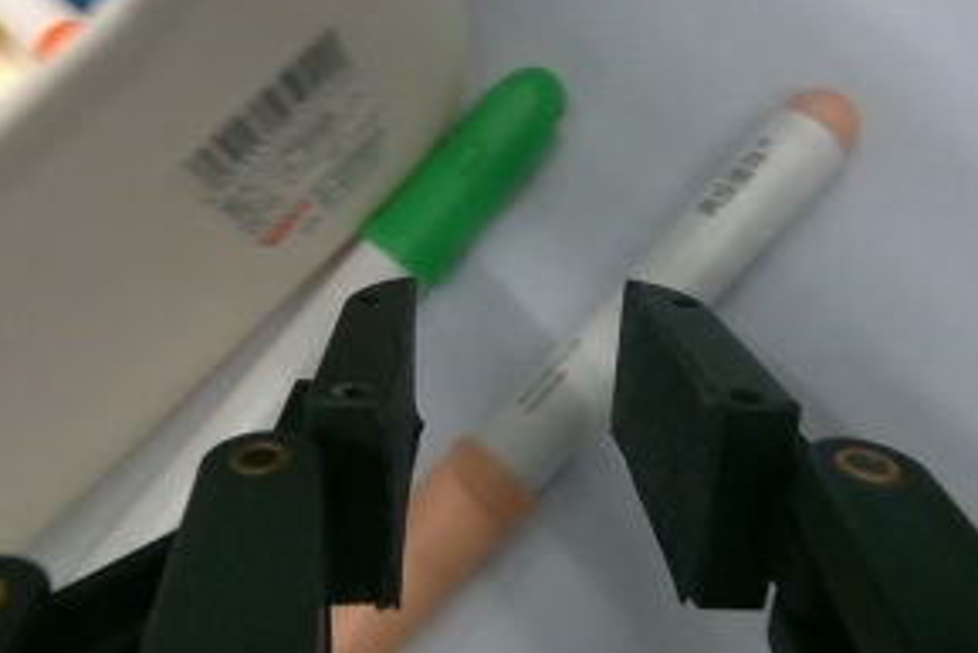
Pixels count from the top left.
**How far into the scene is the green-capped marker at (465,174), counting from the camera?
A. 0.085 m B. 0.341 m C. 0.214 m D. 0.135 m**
D.

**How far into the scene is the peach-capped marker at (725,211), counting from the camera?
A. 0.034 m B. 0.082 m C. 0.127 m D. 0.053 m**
C.

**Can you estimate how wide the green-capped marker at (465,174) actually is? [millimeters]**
17 mm

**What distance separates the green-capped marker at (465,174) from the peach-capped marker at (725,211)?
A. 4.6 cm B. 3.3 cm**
A.

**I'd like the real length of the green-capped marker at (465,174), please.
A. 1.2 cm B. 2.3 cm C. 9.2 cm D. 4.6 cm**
D.

